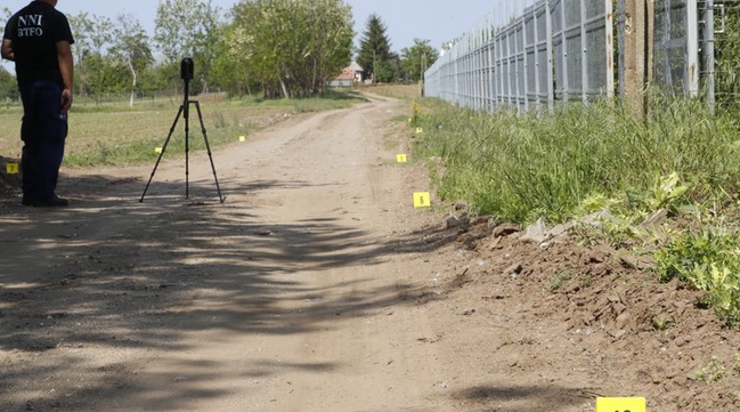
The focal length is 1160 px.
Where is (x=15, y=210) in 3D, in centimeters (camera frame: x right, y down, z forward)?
(-375, 5, 1223)

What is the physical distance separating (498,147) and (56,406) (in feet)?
21.6

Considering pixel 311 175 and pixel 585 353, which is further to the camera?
pixel 311 175

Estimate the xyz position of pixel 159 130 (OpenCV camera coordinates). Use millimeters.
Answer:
(-7025, -2506, 38502)

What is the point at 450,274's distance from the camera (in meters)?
8.38

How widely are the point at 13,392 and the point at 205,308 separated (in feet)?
6.88

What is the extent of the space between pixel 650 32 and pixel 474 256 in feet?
11.3

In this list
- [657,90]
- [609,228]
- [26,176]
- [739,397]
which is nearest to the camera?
[739,397]

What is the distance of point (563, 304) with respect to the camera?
6814mm

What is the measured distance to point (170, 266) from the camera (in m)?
8.82

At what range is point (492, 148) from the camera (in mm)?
11342

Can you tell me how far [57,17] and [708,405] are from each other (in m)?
9.46

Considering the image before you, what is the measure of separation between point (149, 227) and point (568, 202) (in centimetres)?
422

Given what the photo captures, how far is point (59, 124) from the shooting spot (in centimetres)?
1251

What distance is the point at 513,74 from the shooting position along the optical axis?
24.6 meters

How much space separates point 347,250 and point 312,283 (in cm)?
154

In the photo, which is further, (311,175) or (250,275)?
(311,175)

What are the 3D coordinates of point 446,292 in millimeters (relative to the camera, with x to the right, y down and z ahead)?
(518, 588, 7828)

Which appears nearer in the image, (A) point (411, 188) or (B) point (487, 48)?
(A) point (411, 188)

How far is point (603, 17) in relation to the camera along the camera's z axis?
44.7ft

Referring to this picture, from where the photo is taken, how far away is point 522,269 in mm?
7819

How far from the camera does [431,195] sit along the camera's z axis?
13.5m

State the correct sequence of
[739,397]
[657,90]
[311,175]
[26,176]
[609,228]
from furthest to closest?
[311,175]
[26,176]
[657,90]
[609,228]
[739,397]
